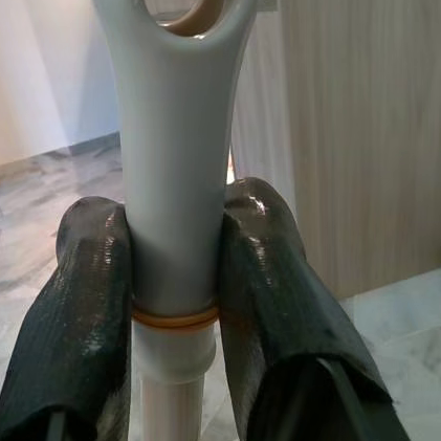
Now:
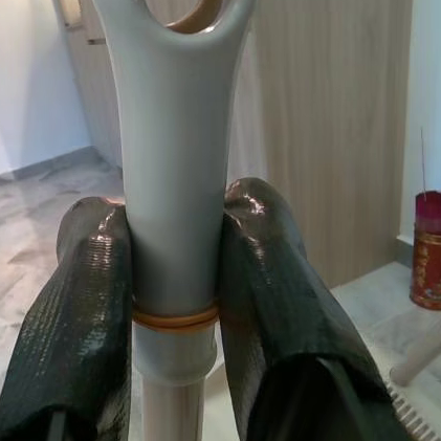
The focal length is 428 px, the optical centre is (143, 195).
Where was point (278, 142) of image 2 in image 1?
[305, 132]
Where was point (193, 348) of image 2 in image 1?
on the gripper
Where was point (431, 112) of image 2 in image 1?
out of view
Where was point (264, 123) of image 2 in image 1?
[290, 111]
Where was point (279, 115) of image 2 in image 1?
[307, 103]
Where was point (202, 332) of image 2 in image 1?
on the gripper
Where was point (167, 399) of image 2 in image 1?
on the gripper
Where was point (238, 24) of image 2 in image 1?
on the gripper
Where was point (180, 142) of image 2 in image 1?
moved
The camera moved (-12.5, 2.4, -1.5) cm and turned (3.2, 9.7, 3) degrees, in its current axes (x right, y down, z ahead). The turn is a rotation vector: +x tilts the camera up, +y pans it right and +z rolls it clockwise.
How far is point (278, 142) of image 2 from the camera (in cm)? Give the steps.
In image 1: (305, 132)
Lens distortion: small
With the camera's turn undone = (305, 132) rotated by (-3.2, -9.7, -3) degrees = (223, 153)
Parallax in x = 223 - 278 = -55 px
Pixels from centre = 223 - 143 = 80 px
Depth = (focal length · move right - pixels from centre · move ahead) / parallax = (428 · (-12.5) - 80 · (-1.5)) / (-55) = (-5350 - (-120)) / (-55) = -5230 / (-55) = 95.1 cm
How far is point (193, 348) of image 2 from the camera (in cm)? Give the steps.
In image 1: it moves with the camera, so can't triangulate
Depth ≈ 9.6 cm
